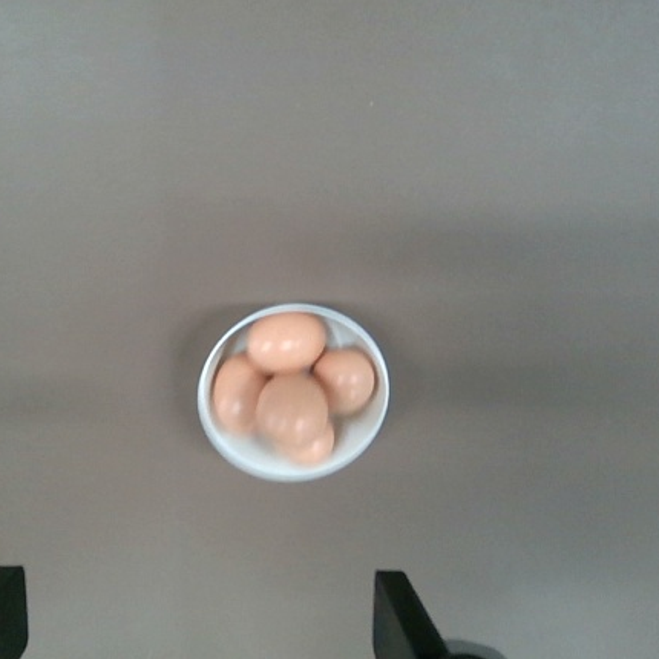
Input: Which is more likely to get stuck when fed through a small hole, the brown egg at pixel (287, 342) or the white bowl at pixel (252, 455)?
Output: The white bowl
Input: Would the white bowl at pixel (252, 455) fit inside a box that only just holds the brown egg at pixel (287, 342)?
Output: No
